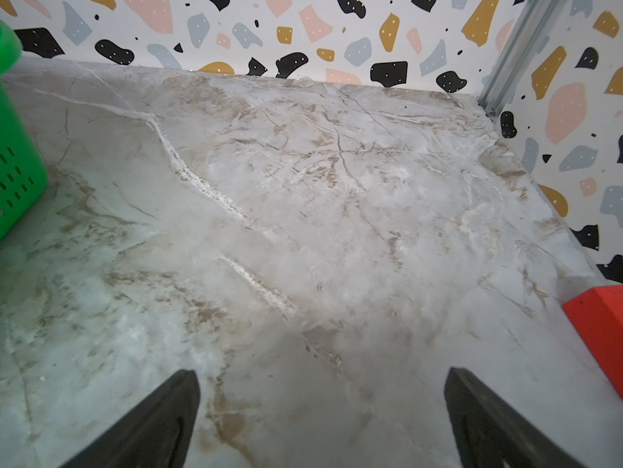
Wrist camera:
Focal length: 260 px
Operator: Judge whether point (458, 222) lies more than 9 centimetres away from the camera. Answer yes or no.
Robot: yes
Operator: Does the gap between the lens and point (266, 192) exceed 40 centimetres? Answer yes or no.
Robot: no
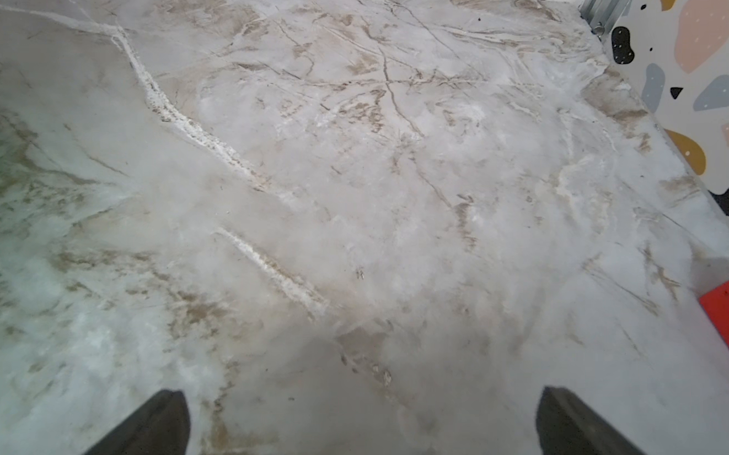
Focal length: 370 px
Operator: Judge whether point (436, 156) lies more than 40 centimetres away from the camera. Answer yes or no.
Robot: no
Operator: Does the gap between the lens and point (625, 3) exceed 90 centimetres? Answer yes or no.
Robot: no
